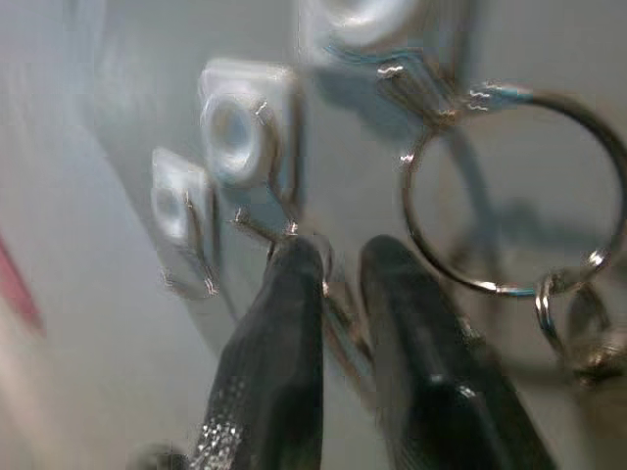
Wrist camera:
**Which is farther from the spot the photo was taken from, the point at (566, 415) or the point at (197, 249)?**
point at (197, 249)

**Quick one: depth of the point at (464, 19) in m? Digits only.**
0.078

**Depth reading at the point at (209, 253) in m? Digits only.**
0.182

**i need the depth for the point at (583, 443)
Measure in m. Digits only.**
0.088

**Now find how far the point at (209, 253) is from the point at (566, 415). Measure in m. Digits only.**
0.144

